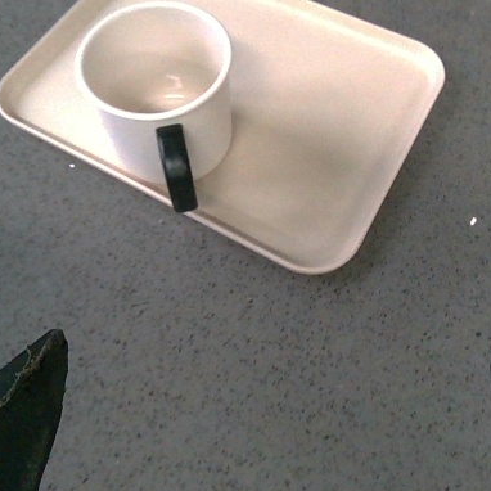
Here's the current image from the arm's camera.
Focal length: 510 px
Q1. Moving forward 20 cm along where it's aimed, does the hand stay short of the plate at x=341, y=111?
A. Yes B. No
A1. A.

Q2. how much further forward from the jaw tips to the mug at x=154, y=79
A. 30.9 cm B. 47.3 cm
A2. A.

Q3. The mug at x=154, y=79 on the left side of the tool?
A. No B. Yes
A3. B.

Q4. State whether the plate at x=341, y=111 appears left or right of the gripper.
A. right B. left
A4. A.

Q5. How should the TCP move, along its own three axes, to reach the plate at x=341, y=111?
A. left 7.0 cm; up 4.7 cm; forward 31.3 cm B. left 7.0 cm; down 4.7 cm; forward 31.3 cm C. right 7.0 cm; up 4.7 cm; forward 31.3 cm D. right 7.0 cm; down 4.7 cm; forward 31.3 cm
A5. D.

